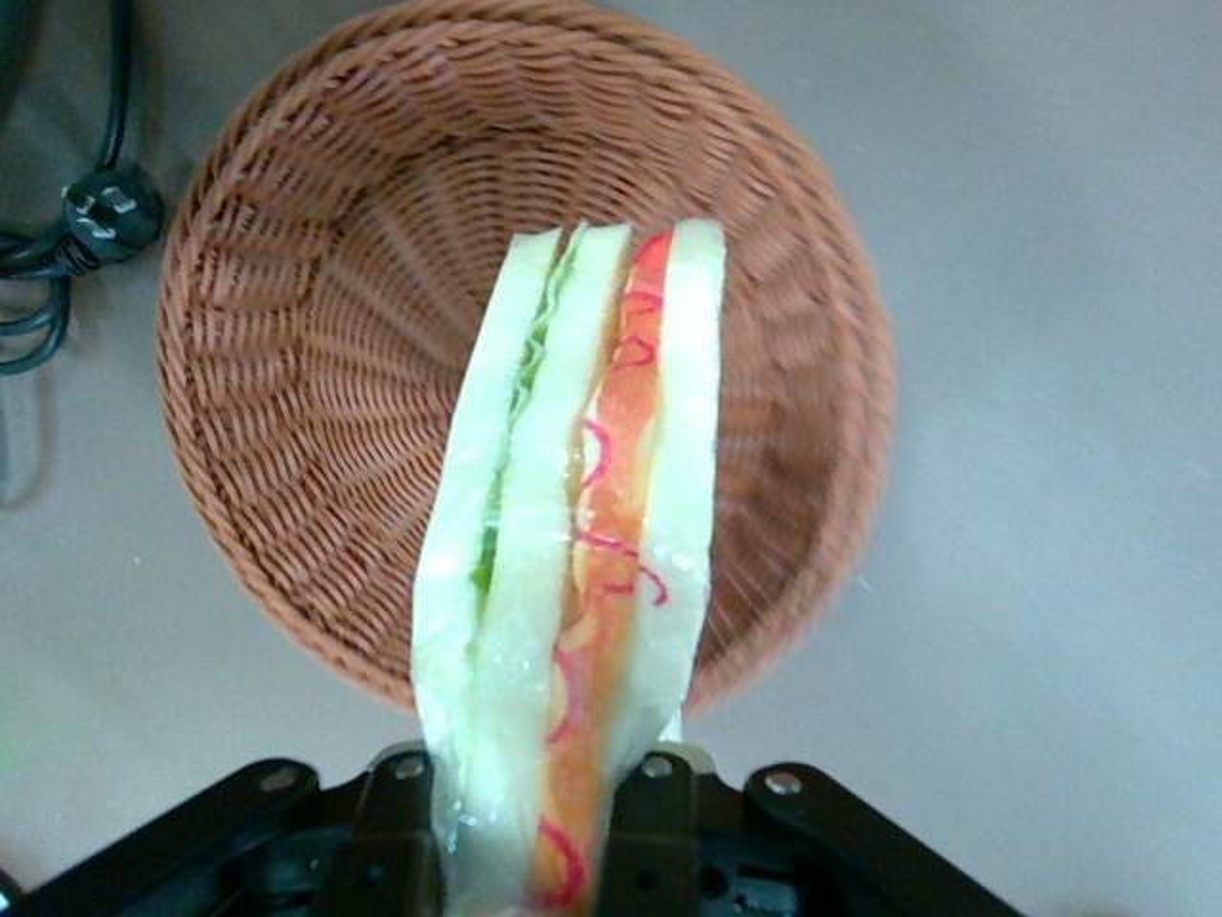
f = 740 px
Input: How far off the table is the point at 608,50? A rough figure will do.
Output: 2 inches
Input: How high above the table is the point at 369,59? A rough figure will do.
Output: 2 inches
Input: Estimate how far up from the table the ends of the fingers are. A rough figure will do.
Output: 7 inches
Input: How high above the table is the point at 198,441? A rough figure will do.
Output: 2 inches
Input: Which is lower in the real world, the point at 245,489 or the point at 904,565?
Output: the point at 904,565
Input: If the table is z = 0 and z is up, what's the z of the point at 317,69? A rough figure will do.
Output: 2 inches
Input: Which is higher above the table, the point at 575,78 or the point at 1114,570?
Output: the point at 575,78
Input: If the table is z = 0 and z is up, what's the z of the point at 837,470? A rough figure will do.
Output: 2 inches
